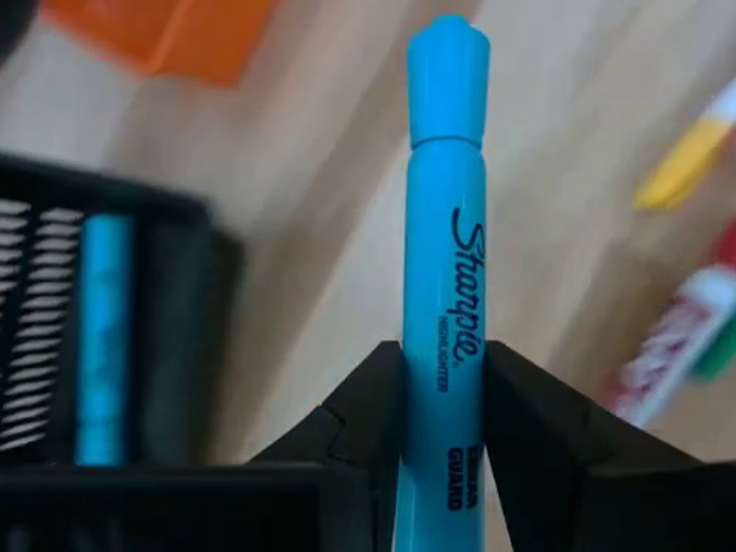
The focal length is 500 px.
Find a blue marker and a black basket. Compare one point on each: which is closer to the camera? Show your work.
Blue marker: pixel (445, 247), depth ≈ 9.3 cm
Black basket: pixel (13, 328), depth ≈ 22.1 cm
Compare the depths: 9.3 < 22.1
Closer: blue marker
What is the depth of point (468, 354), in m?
0.090
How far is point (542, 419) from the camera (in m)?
0.070
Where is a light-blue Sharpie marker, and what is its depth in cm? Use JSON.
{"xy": [445, 292], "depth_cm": 9.1}
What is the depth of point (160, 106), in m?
0.236
